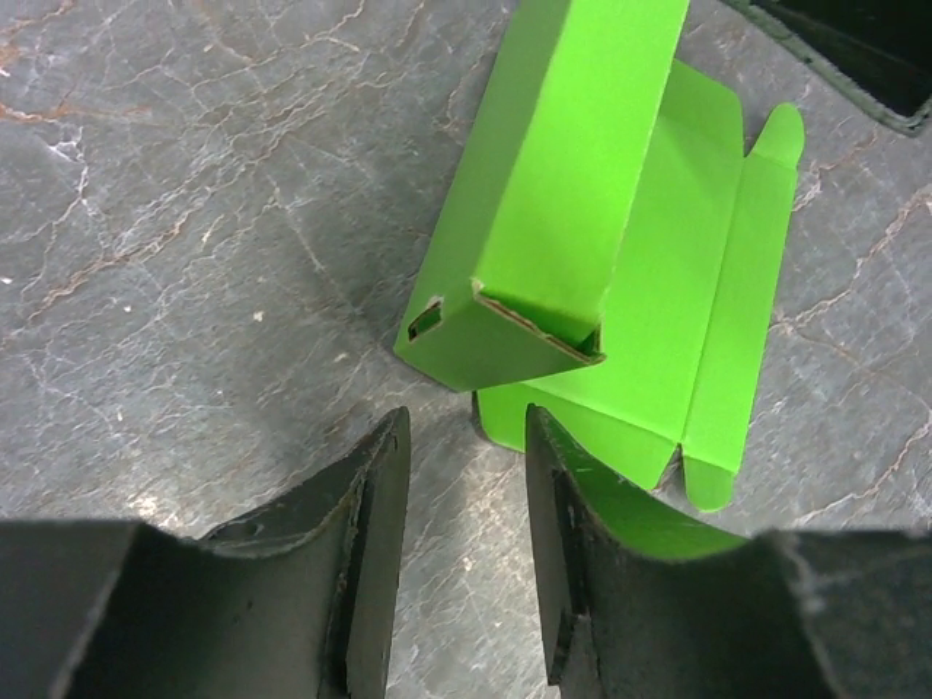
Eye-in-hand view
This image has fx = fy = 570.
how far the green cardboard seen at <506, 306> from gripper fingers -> 0.058 m
